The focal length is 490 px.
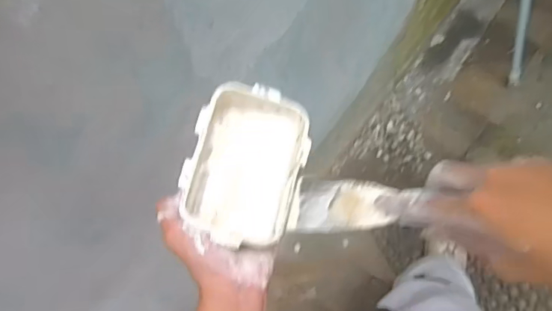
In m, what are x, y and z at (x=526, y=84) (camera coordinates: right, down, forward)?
(0.805, -0.227, 1.577)

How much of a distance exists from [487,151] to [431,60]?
35.2 cm

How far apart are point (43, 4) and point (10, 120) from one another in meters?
0.091

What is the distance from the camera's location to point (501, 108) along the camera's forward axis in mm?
1533

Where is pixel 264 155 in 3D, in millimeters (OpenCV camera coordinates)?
(-12, 0, 494)

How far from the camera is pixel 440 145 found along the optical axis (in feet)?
5.056

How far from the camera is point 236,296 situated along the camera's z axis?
424mm

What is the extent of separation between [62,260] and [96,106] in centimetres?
20.1

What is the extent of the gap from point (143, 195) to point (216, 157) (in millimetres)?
157

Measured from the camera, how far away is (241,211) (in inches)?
18.63

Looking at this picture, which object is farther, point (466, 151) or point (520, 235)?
point (466, 151)

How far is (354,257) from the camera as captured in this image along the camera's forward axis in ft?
4.763

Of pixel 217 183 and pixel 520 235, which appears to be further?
pixel 217 183

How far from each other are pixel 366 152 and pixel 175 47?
1.125 meters

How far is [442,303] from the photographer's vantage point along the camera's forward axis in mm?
695

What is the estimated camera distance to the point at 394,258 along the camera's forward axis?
141.1 cm

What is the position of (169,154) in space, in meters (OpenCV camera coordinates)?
(-0.130, -0.001, 0.600)

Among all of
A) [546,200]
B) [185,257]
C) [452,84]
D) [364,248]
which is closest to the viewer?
[546,200]

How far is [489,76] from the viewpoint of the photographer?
1.571 metres

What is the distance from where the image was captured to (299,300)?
4.794ft

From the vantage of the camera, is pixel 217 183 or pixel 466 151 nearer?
pixel 217 183

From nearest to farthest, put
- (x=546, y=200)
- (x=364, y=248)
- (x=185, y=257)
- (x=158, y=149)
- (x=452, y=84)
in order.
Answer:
1. (x=546, y=200)
2. (x=185, y=257)
3. (x=158, y=149)
4. (x=364, y=248)
5. (x=452, y=84)

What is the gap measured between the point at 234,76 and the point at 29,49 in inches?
12.73
